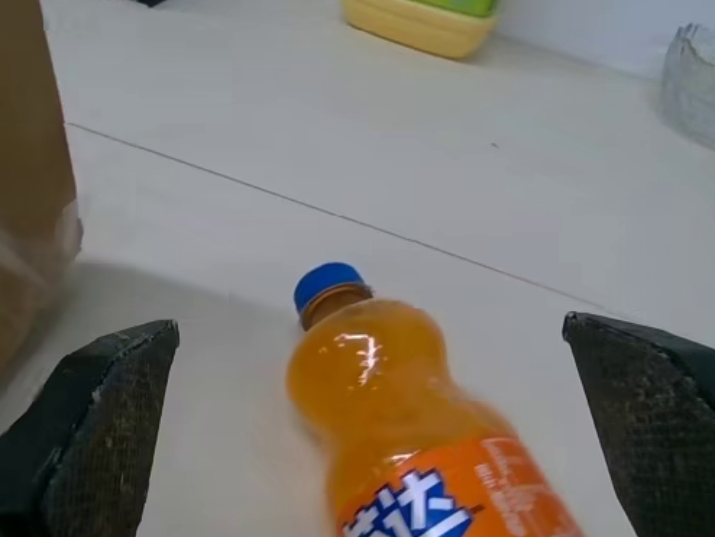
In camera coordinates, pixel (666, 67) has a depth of 54.9 cm.
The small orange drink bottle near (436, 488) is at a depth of 15.0 cm.
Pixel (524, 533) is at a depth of 14.2 cm.
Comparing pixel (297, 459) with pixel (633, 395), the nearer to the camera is pixel (633, 395).
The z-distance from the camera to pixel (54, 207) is 20.1 cm.
